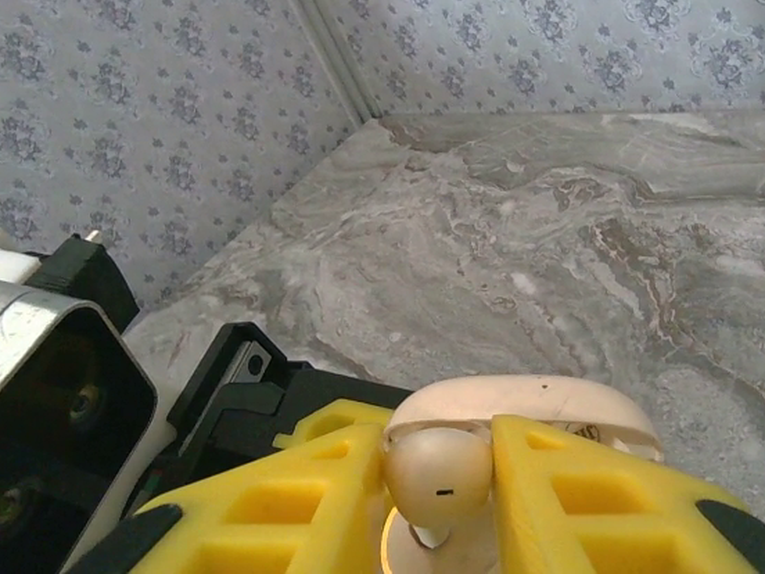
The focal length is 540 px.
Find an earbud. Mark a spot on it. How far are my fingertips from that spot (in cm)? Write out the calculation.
Where the fingertips would meet: pixel (439, 446), depth ≈ 9.4 cm
Earbud: pixel (438, 469), depth ≈ 8.2 cm
Forward = object depth - fingertip depth = 8.2 - 9.4 = -1.2 cm
Right of the fingertips ≈ 0.0 cm
Down from the fingertips ≈ -0.1 cm
Total distance = √(forward² + right² + down²) = √((-1.2)² + 0.0² + (-0.1)²) = 1.2 cm
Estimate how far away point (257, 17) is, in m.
0.734
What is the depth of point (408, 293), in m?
0.484
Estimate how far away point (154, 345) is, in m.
0.583
